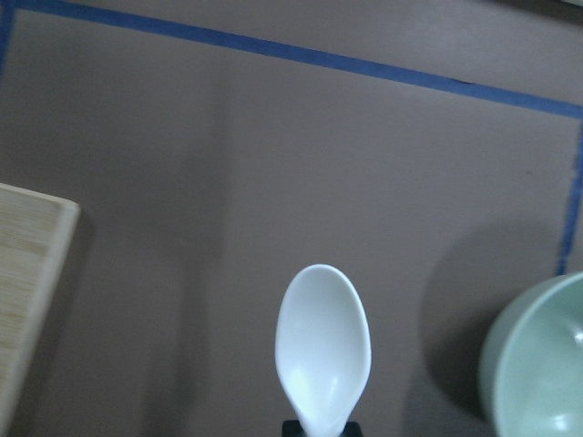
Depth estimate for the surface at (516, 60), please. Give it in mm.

roughly 302 mm

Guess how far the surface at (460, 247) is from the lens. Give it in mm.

roughly 296 mm

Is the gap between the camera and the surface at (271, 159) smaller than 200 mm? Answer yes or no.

no

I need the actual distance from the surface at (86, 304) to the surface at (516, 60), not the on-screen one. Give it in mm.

roughly 338 mm

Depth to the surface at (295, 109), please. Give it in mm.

roughly 285 mm

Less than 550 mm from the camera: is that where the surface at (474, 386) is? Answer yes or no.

yes

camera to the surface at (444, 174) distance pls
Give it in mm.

roughly 295 mm

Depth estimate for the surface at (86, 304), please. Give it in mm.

roughly 270 mm

